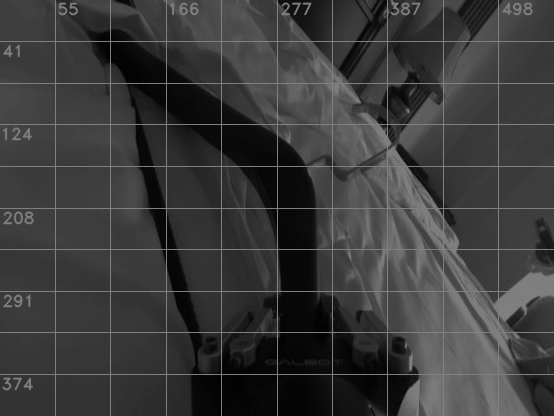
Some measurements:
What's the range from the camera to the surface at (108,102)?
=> Around 21.1 cm
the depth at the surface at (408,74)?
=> Around 203.4 cm
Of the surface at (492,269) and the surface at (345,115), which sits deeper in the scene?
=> The surface at (492,269)
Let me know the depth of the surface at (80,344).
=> Around 11.5 cm
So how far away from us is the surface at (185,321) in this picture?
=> Around 16.0 cm
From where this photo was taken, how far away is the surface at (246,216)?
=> Around 24.6 cm
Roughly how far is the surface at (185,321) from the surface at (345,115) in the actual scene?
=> Around 68.5 cm
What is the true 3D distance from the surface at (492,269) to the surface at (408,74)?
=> Around 166.0 cm
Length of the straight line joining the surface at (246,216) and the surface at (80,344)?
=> Around 14.6 cm
